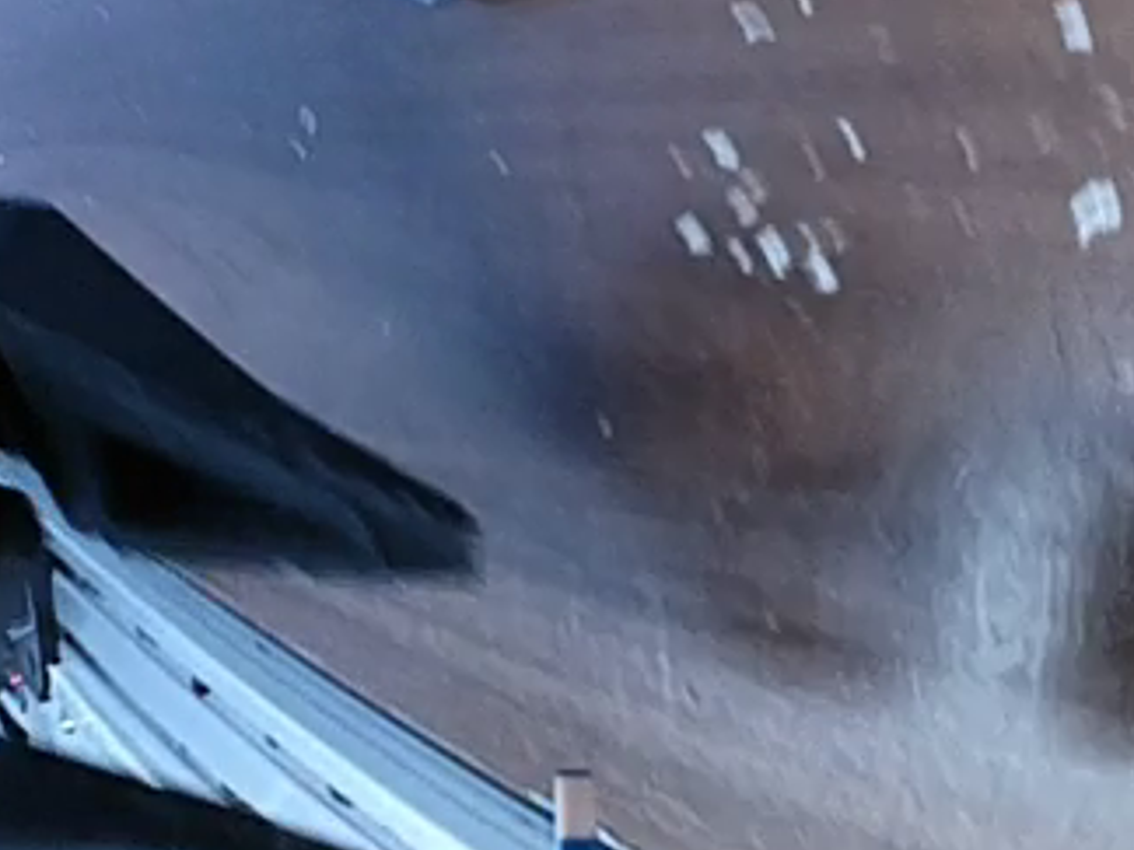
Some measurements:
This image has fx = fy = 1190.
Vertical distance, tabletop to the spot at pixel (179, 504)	5.5cm
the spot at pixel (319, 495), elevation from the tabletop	5.0cm
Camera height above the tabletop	12.6cm
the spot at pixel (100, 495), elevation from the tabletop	6.6cm
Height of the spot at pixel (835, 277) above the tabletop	0.0cm
